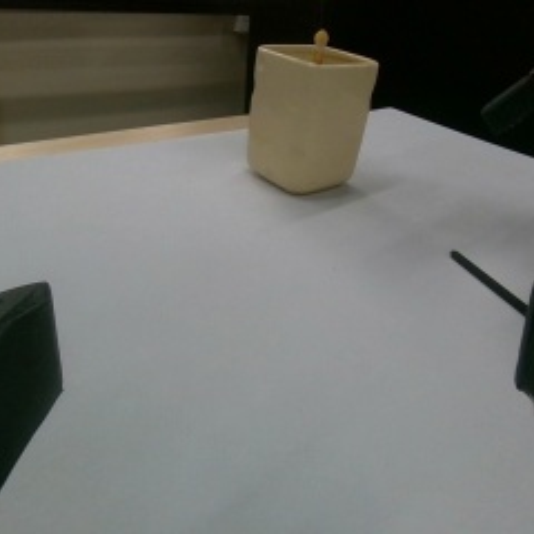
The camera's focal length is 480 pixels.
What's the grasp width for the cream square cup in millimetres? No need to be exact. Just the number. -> 97
